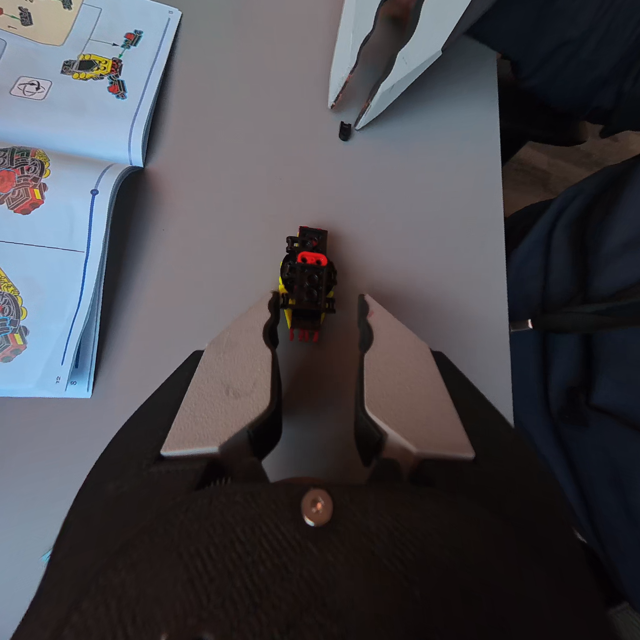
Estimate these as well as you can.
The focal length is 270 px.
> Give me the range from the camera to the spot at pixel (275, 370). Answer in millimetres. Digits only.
86
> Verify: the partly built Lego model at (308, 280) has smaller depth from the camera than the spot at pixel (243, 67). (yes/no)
yes
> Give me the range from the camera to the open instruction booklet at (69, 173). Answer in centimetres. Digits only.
12.6
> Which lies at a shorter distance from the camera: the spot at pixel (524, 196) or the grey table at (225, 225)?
grey table at (225, 225)
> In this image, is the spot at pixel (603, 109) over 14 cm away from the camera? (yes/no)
yes
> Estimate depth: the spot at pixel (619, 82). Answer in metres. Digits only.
0.262
